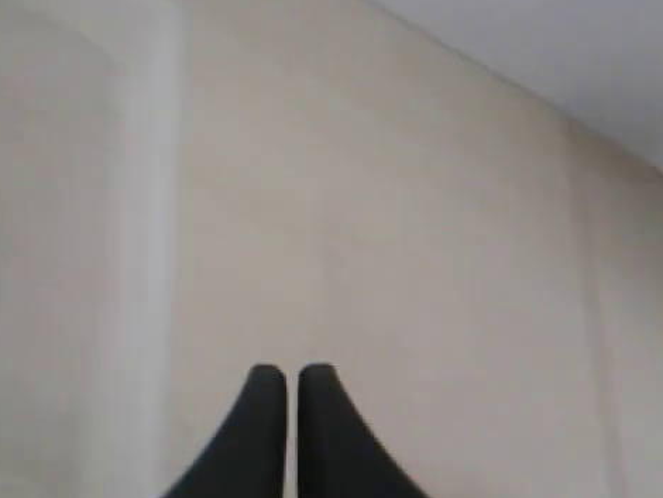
Who's closer to the camera, pixel (244,268) or pixel (493,133)? Tell me briefly.
Pixel (244,268) is the nearer one.
Tell me the distance between the camera and pixel (123,127). Measure in centimetres. Tell me briefly.
It's roughly 45.7 cm from the lens.
I'd like the distance from the camera to pixel (240,140). Measure in centimetres. Tell me briefly.
Around 50.0 cm.
How far does the camera sit from pixel (634,76)? Measure in centimetres. Tell me briefly.
65.0 cm or so.
Tell me how far into the scene pixel (243,110) sits, measured from the camera. Measure in centimetres. Tell me briefly.
About 51.2 cm from the camera.
